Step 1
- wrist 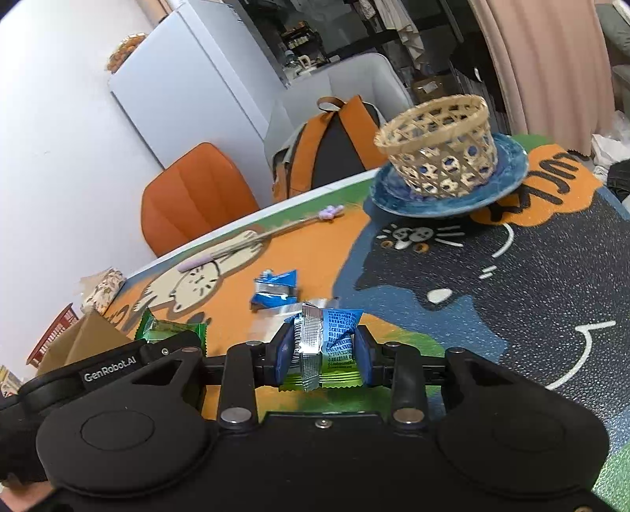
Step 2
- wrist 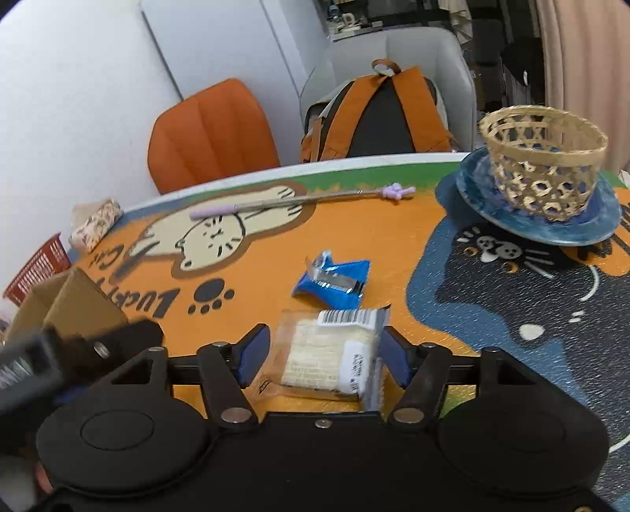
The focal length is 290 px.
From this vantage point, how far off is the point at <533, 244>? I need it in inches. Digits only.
7.7
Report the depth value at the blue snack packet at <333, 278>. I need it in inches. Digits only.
8.0
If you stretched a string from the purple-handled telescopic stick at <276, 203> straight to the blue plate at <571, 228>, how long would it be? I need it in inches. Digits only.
12.2
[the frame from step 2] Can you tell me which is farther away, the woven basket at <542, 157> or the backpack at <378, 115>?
backpack
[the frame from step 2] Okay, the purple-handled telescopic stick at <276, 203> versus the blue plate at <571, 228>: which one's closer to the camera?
blue plate
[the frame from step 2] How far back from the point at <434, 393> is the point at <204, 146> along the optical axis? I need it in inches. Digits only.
35.0
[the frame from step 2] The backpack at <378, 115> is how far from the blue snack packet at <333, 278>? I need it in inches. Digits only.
19.3
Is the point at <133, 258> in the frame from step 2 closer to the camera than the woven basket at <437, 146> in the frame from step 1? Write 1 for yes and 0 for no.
0
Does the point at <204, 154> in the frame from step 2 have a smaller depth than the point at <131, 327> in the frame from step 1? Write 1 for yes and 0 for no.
0
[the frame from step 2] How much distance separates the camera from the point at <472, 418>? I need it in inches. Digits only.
2.0
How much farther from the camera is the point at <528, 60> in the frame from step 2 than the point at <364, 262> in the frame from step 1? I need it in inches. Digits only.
25.8
